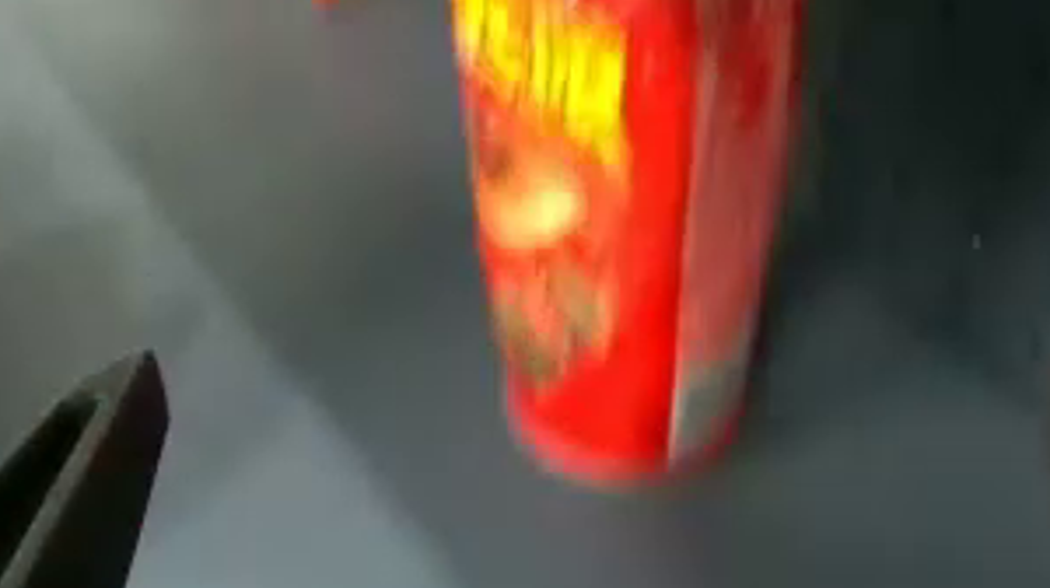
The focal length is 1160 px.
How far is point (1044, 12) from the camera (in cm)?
23.9
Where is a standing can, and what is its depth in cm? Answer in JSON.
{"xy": [621, 117], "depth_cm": 21.9}
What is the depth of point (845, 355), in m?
0.33
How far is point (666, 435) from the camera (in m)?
0.30
